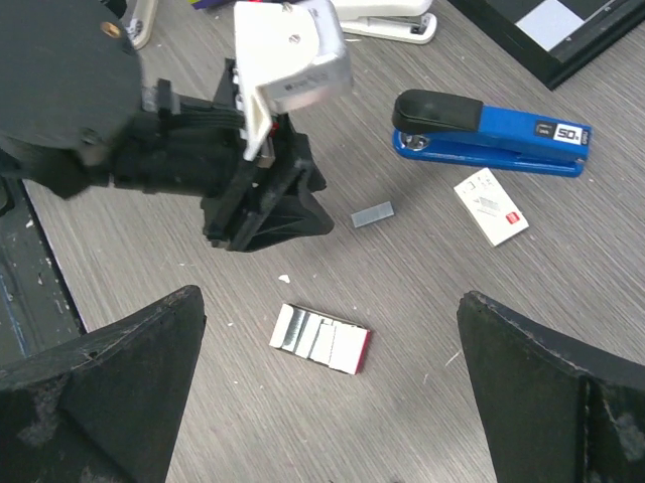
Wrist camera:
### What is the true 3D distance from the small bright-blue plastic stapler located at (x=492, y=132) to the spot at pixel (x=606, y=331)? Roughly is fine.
Roughly 16 centimetres

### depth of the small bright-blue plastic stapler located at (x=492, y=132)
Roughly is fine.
Roughly 31 centimetres

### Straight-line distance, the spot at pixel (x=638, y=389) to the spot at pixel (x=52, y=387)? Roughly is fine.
Roughly 9 centimetres

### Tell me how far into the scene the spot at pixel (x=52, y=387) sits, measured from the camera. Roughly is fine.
Roughly 7 centimetres

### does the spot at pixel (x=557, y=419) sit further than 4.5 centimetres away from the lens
Yes

